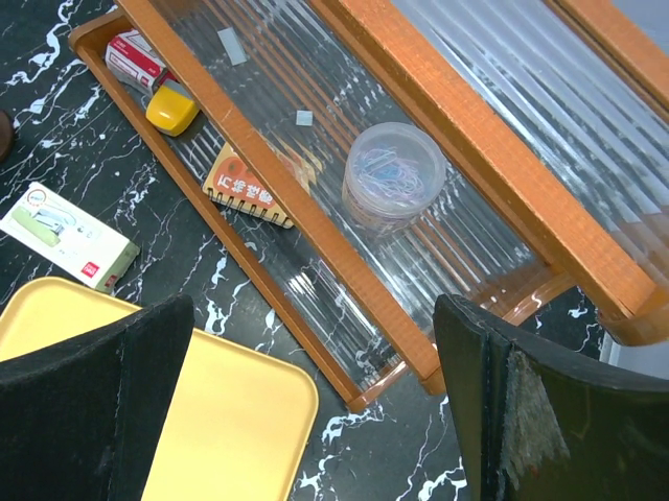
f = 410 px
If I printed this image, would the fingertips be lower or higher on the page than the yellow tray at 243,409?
Higher.
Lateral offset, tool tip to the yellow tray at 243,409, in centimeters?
Left by 7.9 cm.
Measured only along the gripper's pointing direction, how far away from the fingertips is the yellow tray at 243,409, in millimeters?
Approx. 53 mm.
